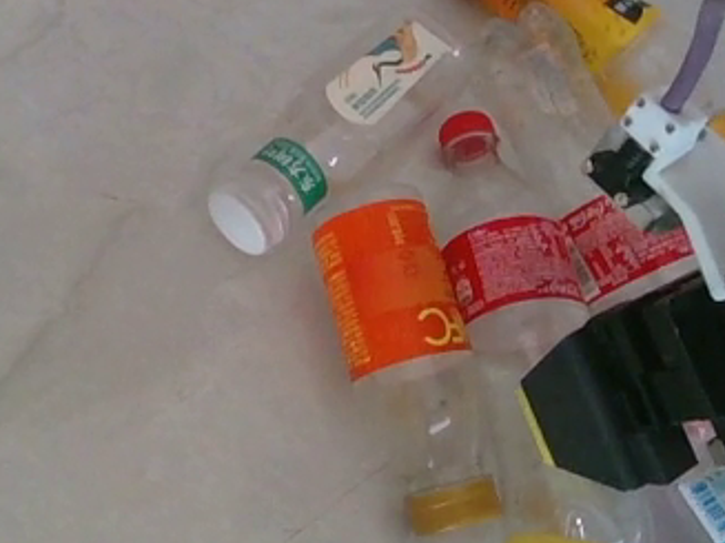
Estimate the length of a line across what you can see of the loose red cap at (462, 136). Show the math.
Actual size ≈ 3.1 cm
Edges: (440, 140), (497, 132)
Size in the image = √((497 − 440)² + (140 − 132)²) = 58 px
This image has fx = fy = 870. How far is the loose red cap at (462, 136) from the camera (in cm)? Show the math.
Depth = focal length × actual size / size in the image = 870 × 3.1 / 58 = 46.5 cm
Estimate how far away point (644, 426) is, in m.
0.308
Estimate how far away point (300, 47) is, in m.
0.521
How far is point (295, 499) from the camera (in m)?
0.404
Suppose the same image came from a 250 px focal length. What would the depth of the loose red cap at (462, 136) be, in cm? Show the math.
Depth = focal length × actual size / size in the image = 250 × 3.1 / 58 = 13.4 cm
